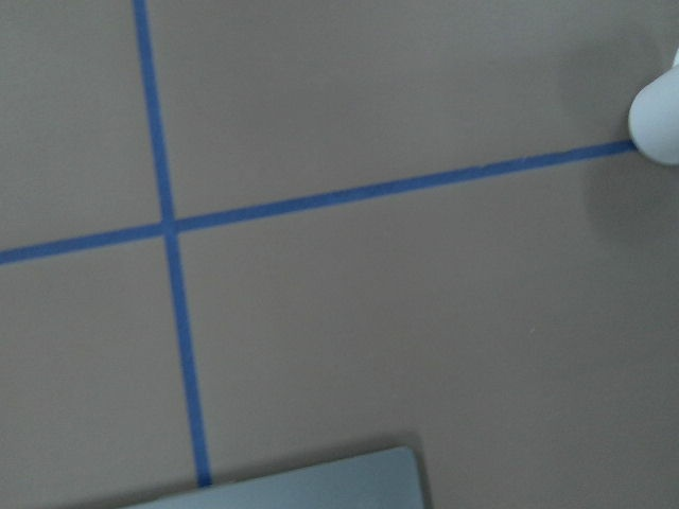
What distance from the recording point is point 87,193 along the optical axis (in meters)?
0.368

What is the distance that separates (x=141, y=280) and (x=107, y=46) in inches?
7.17

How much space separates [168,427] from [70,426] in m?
0.070

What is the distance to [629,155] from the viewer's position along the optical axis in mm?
392

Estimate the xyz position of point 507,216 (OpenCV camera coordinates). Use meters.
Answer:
(0.131, -0.031, 0.383)

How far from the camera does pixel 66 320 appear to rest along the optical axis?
0.360m

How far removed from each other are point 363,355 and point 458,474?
4.45 inches

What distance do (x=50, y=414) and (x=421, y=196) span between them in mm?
317

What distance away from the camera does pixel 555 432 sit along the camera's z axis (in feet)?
1.223

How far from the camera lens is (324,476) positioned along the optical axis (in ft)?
1.164

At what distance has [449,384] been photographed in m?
0.371

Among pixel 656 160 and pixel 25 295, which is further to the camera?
pixel 656 160

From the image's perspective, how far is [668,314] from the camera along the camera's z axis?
0.384 metres

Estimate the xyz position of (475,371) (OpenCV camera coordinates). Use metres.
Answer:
(0.103, 0.087, 0.373)

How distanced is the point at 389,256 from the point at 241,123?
0.501ft

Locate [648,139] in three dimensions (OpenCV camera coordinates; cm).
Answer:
(23.6, -9.0, 37.5)

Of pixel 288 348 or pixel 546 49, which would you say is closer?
pixel 288 348

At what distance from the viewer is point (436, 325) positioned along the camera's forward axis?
0.374 metres

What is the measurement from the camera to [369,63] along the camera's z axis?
38.7cm

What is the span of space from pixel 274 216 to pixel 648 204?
0.296m

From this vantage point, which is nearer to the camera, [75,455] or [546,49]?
[75,455]
